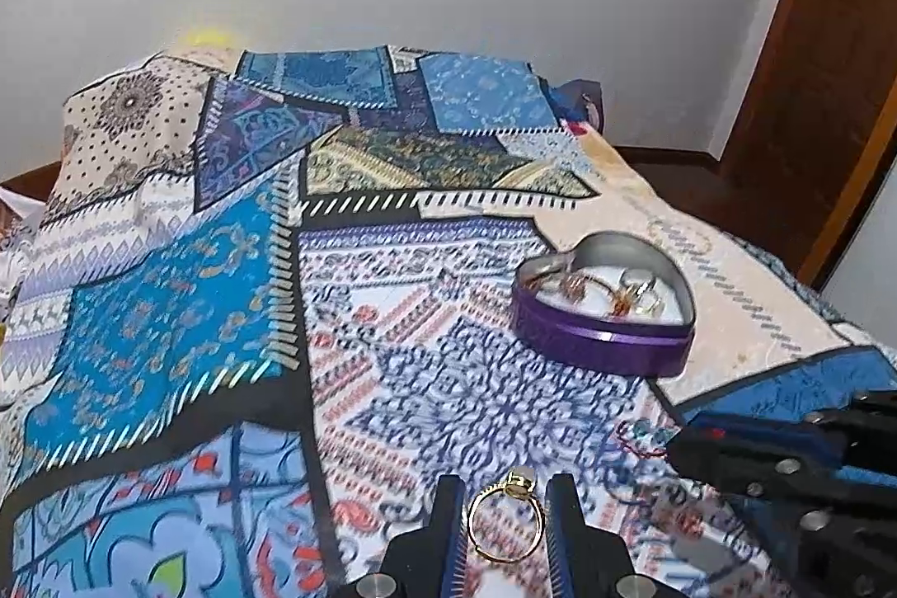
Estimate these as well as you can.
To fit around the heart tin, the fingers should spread four inches.
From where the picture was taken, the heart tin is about ten inches away.
